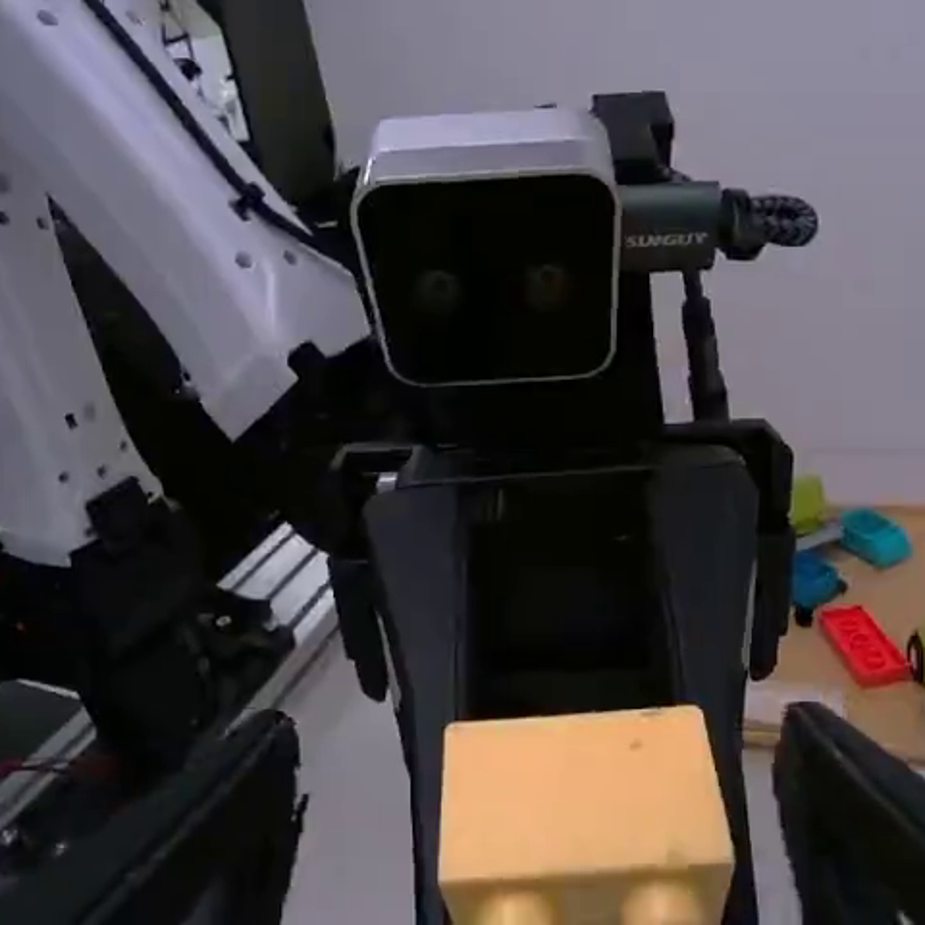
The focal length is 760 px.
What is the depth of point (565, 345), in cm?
13.6
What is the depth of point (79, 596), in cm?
36.9
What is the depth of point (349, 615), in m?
0.182
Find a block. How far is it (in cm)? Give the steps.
Pixel: (586, 810)
Endpoints: (442, 816), (725, 816)
Apparent span = 725 - 442 = 283 px
True span ≈ 3.1 cm
Distance from the camera = focal length · true span / apparent span = 760 · 3.1 / 283 = 8.3 cm
